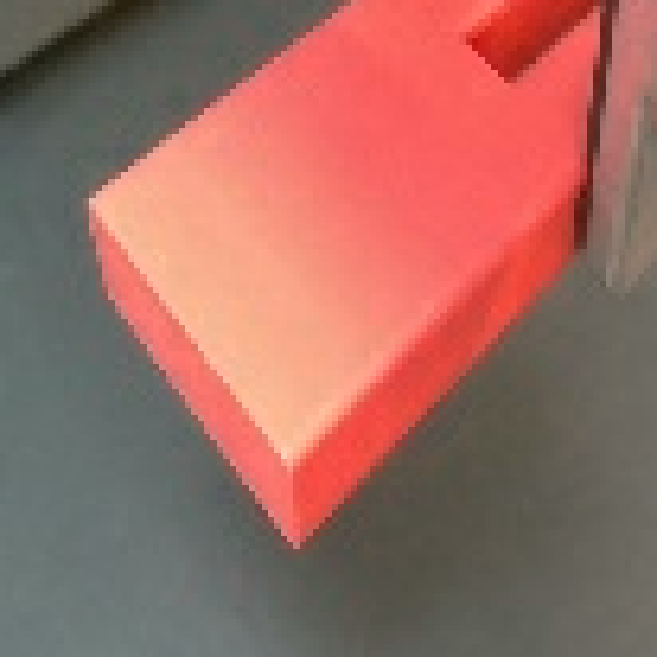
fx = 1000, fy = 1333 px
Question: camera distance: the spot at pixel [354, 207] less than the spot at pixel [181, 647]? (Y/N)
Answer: Y

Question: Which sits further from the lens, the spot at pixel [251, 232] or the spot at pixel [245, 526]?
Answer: the spot at pixel [245, 526]

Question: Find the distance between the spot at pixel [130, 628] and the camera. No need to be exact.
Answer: It's roughly 18cm from the lens.

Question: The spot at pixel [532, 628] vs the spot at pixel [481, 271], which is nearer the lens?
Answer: The spot at pixel [481, 271], by the look of it.

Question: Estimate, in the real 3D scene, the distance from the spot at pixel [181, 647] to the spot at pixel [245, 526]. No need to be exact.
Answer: roughly 2cm

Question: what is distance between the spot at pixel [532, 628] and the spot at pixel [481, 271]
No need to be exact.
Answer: ~7cm

